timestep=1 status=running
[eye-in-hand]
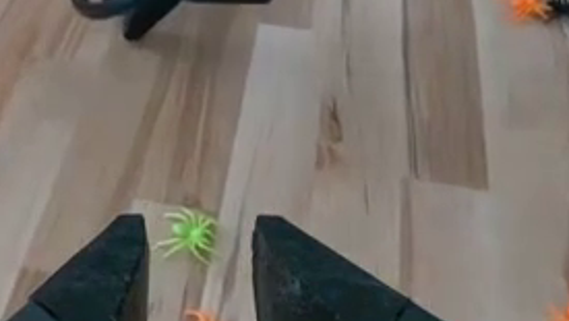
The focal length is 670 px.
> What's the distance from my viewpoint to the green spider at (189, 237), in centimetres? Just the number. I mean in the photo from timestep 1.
32.9
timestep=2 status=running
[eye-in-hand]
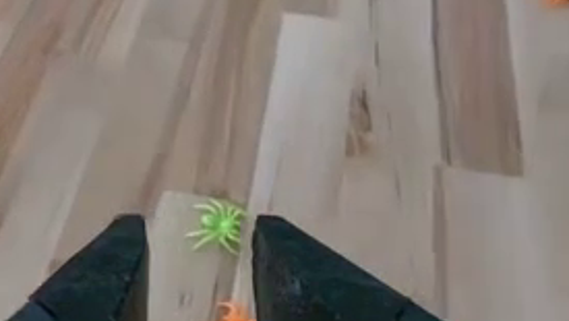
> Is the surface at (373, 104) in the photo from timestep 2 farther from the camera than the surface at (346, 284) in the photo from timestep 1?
yes
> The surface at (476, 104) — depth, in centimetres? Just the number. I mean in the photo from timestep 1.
40.8
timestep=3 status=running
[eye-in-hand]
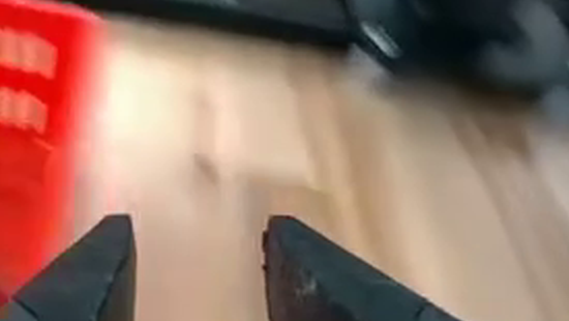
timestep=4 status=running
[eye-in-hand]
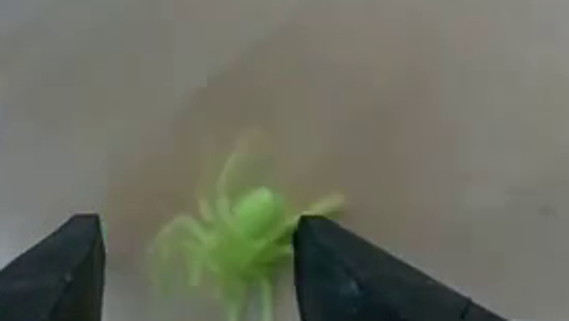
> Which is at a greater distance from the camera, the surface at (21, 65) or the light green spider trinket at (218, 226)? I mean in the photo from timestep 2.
surface at (21, 65)
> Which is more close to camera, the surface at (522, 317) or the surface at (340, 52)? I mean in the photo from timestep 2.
surface at (522, 317)
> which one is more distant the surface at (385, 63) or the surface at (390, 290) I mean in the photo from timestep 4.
surface at (385, 63)
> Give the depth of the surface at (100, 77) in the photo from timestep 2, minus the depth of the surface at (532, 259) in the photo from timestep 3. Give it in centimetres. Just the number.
9.2
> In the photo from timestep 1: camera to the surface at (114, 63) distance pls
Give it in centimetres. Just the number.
39.5
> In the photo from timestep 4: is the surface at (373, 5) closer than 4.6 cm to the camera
no
